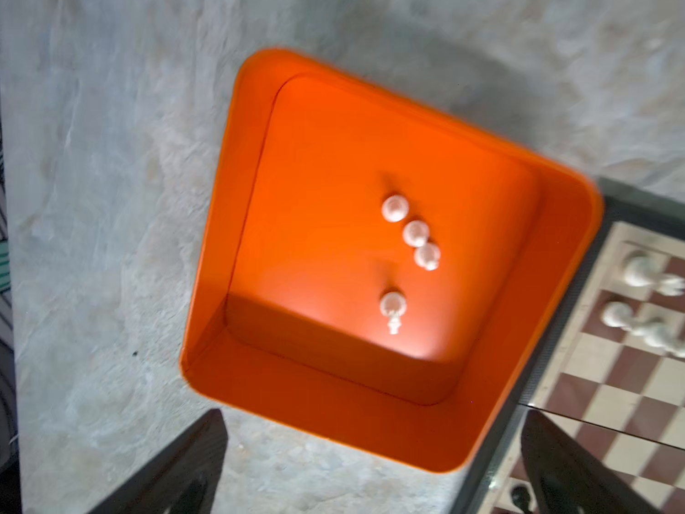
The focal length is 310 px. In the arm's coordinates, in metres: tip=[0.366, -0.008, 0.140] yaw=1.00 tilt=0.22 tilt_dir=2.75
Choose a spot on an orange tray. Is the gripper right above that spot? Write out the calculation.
Orange tray: at (292, 350)
Going straight down, the gripper lands at: (377, 277)
Error right in the image ≈ -0.065 m
Error up in the image ≈ -0.057 m
Image right, in the arm's axes = (cos(yaw), sin(yaw)) = (cos(1.00), sin(1.00)) = (0.540, 0.841)
Image up, in the arm's axes = (-sin(yaw), cos(yaw)) = (-0.841, 0.540)
Move = error right * image right + error up * image up = -0.065 * (0.540, 0.841) + (-0.057) * (-0.841, 0.540) = (0.013, -0.085) m
Target = tip + move = (0.366, -0.008) + (0.013, -0.085) = (0.379, -0.093) m
Length of the move = sqrt(0.013^2 + (-0.085)^2) = 0.086 m
Lined up (within 0.02 m)? 0.086 >= 0.02, so no
